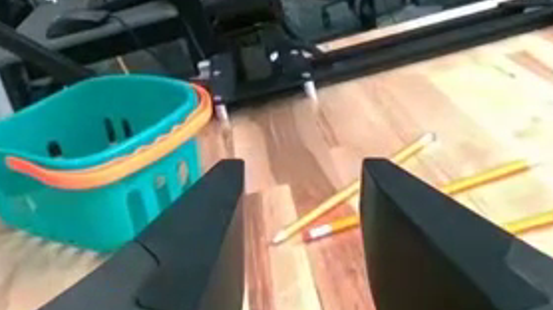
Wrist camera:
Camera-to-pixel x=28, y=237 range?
59.0 centimeters or so.
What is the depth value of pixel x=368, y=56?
79.0 centimeters.
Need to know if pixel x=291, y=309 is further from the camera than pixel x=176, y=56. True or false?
False
